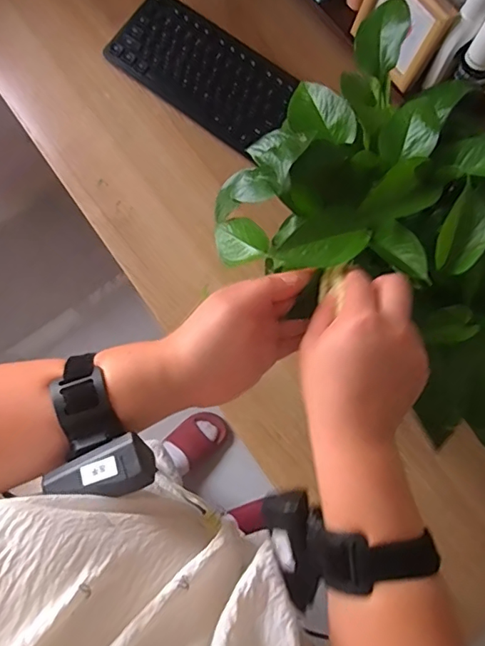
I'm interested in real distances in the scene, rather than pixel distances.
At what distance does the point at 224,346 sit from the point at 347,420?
0.10 metres

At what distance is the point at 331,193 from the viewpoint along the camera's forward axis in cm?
42.3

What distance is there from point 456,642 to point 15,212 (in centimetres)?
144.8

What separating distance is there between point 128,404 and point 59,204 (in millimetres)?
1262

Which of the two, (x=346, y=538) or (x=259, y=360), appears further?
(x=259, y=360)

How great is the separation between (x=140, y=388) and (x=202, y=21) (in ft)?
1.95

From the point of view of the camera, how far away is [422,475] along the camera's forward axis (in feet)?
2.02

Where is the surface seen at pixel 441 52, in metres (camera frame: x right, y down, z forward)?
(0.245, -0.334, 0.615)

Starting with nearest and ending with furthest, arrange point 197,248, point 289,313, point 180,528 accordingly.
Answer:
point 180,528 < point 289,313 < point 197,248

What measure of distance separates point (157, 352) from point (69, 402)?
2.66 inches

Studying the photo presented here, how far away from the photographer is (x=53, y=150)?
2.292 ft

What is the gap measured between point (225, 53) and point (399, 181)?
43.4 centimetres

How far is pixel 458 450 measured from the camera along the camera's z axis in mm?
614

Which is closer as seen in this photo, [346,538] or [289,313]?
[346,538]

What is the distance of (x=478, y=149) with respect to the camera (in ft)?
1.31

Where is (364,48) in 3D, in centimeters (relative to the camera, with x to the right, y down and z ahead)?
(11.0, -24.8, 44.9)

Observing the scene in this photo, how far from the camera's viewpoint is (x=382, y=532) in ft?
1.01

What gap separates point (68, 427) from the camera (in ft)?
1.14

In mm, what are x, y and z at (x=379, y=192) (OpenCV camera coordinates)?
(107, -103, 394)

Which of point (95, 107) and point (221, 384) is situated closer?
point (221, 384)

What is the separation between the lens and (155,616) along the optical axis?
0.24 metres

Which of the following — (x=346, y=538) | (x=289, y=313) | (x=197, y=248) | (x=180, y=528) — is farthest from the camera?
(x=197, y=248)

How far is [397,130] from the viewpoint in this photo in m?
0.42
